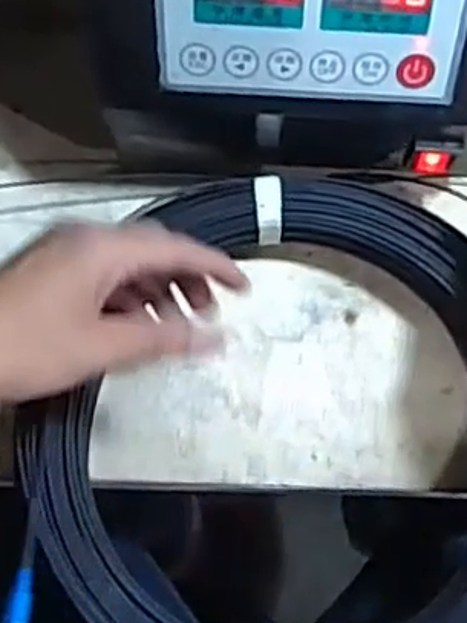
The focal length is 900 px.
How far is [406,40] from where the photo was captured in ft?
1.499

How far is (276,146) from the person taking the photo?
556 millimetres

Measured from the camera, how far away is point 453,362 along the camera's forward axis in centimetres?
57.2

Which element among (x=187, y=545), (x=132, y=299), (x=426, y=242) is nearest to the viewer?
(x=132, y=299)

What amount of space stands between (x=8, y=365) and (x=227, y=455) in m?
0.199

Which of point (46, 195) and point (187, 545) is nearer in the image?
point (46, 195)

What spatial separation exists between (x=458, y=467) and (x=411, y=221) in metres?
0.157

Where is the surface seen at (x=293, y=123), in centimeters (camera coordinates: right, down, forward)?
(3.6, -11.2, 55.0)

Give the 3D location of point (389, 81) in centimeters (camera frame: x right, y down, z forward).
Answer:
(8.1, -11.8, 47.3)

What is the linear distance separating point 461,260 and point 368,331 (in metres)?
0.075

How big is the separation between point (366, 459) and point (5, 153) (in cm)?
30.3

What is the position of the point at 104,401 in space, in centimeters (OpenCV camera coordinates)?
(-7.9, 5.6, 56.4)

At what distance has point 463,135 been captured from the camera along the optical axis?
514mm

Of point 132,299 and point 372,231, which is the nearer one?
point 132,299

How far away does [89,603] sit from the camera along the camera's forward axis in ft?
1.634

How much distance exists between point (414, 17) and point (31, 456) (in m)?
0.308

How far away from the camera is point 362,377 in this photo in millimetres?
570

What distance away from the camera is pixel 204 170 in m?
0.586

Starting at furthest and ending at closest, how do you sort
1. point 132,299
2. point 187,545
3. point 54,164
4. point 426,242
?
point 187,545 > point 54,164 > point 426,242 > point 132,299

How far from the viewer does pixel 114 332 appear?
42.5cm

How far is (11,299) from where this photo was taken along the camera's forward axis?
1.334 feet

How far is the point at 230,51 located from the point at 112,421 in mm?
233
